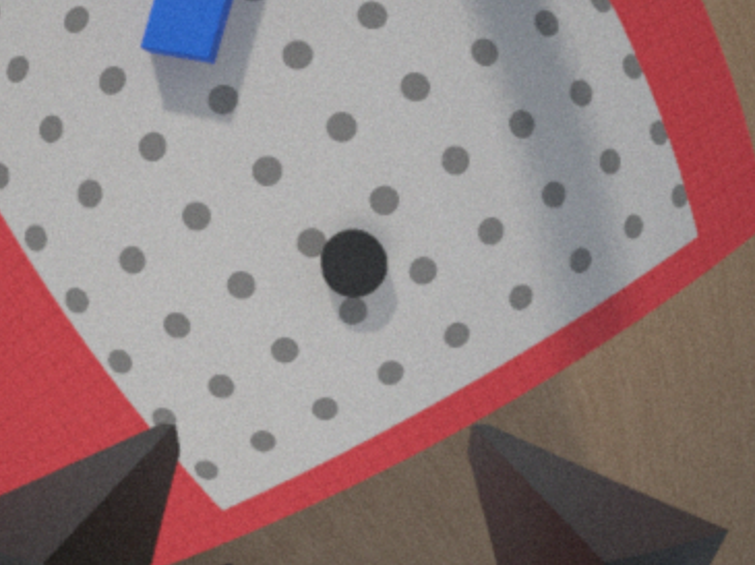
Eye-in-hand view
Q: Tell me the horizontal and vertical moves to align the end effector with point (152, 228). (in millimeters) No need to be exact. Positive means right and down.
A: [-109, -19]
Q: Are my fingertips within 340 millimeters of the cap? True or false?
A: True.
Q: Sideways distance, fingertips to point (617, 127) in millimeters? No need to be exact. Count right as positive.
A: 203
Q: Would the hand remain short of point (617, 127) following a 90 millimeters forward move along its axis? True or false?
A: True.
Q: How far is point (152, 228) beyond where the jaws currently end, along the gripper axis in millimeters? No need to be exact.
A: 203
